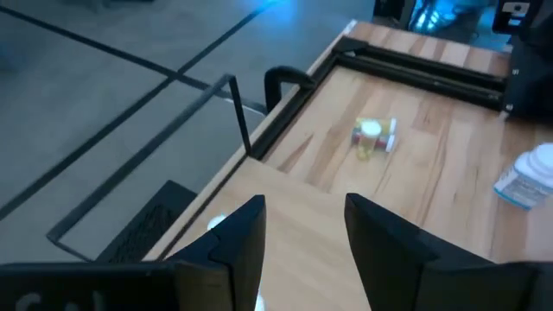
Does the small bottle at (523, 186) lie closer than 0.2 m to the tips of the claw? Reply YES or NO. NO.
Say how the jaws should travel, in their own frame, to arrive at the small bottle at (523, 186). Right 0.295 m, down 0.096 m and forward 0.219 m.
